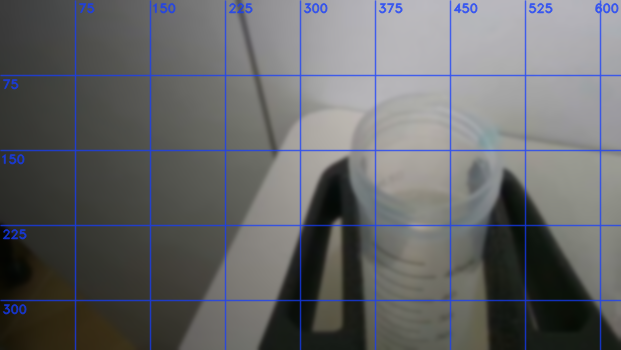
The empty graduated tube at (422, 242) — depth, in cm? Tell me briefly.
That's 10.8 cm.

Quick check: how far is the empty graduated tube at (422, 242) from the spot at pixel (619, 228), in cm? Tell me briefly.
~21.2 cm

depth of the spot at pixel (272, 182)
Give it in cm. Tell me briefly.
It's 32.2 cm away.

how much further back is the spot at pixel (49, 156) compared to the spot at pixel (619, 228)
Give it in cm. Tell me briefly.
Looks like 30.6 cm.

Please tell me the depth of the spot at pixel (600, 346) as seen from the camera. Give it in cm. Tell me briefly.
Depth: 7.0 cm.

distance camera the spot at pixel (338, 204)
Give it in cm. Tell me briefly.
Roughly 12.2 cm from the viewpoint.

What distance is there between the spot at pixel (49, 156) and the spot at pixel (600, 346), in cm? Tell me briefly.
Looks like 58.8 cm.

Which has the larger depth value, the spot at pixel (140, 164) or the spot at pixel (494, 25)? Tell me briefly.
The spot at pixel (140, 164), by depth.

